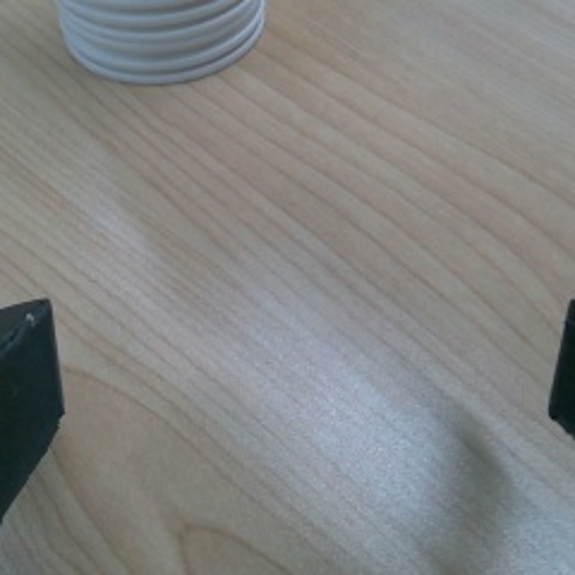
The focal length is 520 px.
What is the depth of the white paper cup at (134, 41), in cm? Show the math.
Actual size ≈ 6.4 cm
Edges: (65, 41), (255, 41)
Size in the image = 255 - 65 = 190 px
Depth = focal length × actual size / size in the image = 520 × 6.4 / 190 = 17.5 cm
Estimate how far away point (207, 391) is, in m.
0.120
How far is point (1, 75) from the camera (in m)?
0.176
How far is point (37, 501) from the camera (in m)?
0.108
